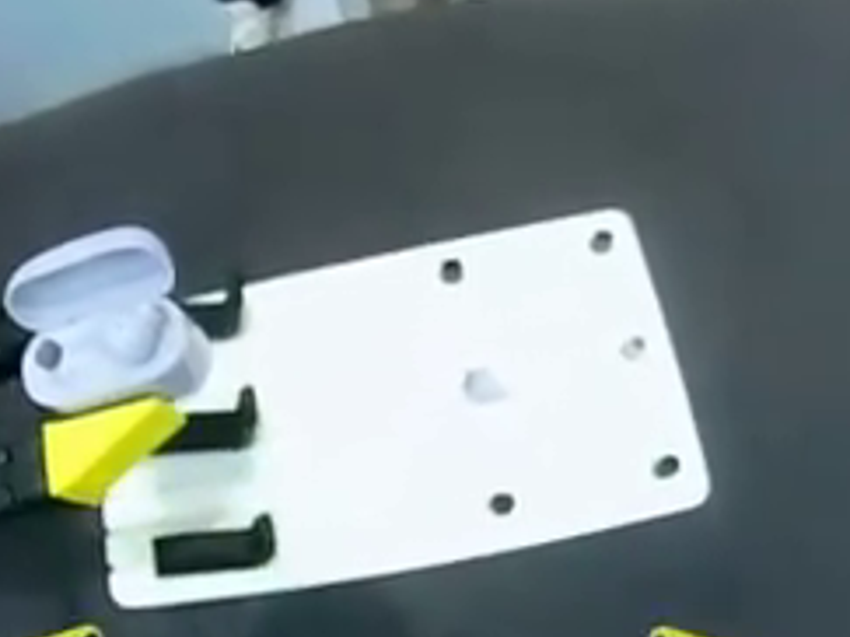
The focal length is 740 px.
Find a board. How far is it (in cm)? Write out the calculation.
Position in the image: (543, 446)
Endpoints: (355, 262), (416, 567)
Apparent size = sqrt((416 - 355)^2 + (567 - 262)^2) = 311 px
True size ≈ 15.9 cm
Depth = focal length * true size / apparent size = 740 * 15.9 / 311 = 37.8 cm
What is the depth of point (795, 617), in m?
0.311
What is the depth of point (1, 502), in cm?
19.0
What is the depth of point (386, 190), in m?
0.402
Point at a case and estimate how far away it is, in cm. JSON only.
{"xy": [96, 309], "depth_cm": 18.9}
